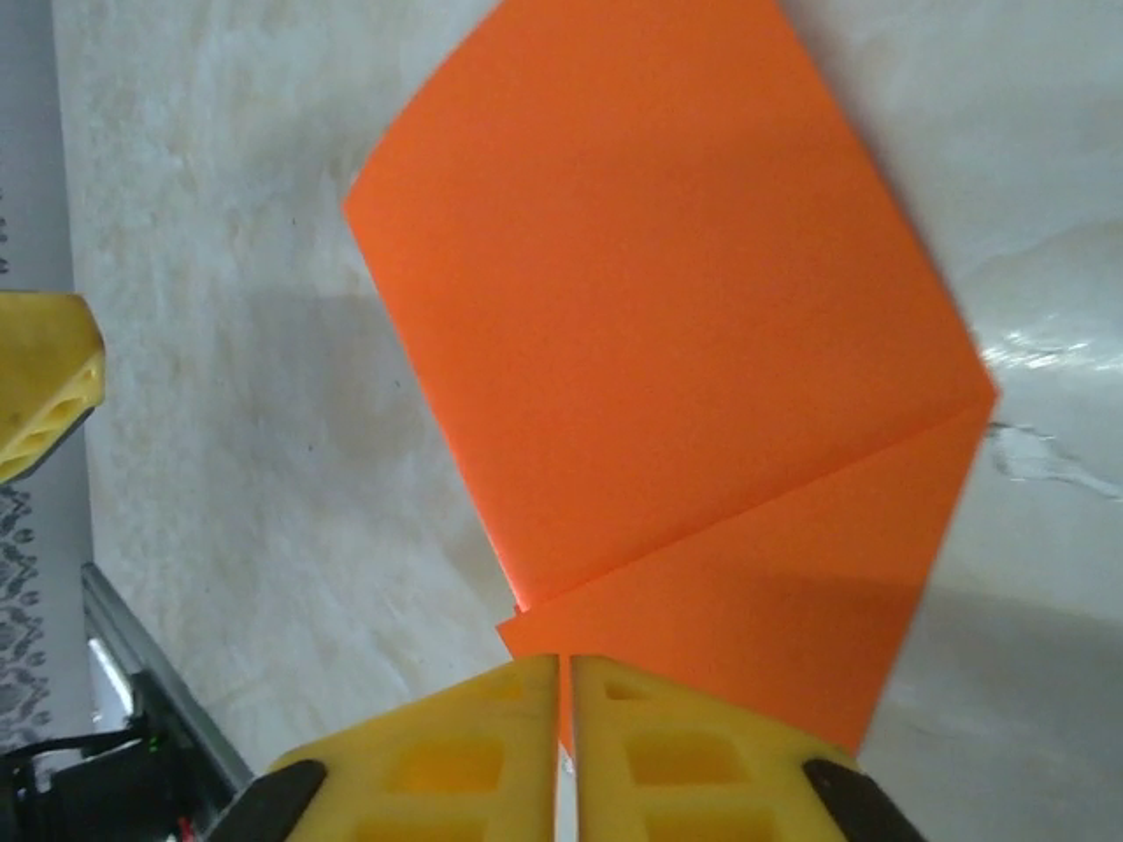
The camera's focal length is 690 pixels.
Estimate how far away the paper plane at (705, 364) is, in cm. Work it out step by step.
True span: about 9.4 cm
Edge pixels: (455, 458), (940, 277)
Apparent span = sqrt((940 - 455)^2 + (458 - 277)^2) = 518 px
Distance = focal length * true span / apparent span = 690 * 9.4 / 518 = 12.5 cm
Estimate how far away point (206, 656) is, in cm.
38.1
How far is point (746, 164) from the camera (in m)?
0.108
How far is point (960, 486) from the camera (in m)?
0.099
